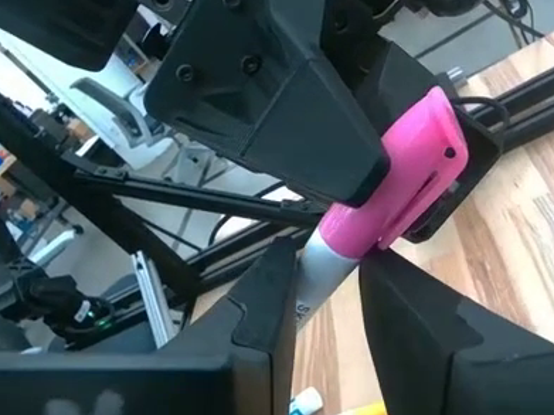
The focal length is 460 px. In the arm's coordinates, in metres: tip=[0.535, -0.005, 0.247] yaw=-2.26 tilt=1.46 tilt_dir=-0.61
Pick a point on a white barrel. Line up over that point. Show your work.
White barrel: pixel (316, 271)
Spot straight below the gripper: (327, 252)
Offset right in the image ≈ -0.002 m
Offset up in the image ≈ -0.008 m
Image right, in the arm's axes = (cos(yaw), sin(yaw)) = (cos(-2.26), sin(-2.26)) = (-0.636, -0.772)
Image up, in the arm's axes = (-sin(yaw), cos(yaw)) = (0.772, -0.636)
Move = offset right × image right + offset up × image up = -0.002 × (-0.636, -0.772) + (-0.008) × (0.772, -0.636) = (-0.005, 0.007) m
Target = tip + move = (0.535, -0.005) + (-0.005, 0.007) = (0.530, 0.002) m
Length of the move = √((-0.005)² + 0.007²) = 0.009 m
Lined up before the move (within 0.02 m)? 0.009 < 0.02, so yes
